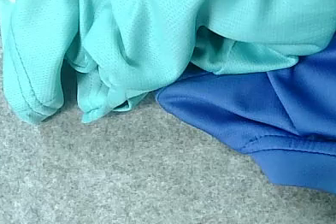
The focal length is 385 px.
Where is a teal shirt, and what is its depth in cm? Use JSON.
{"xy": [202, 15], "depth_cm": 16.5}
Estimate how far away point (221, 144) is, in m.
0.218
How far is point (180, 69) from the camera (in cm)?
18.3
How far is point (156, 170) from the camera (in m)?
0.226
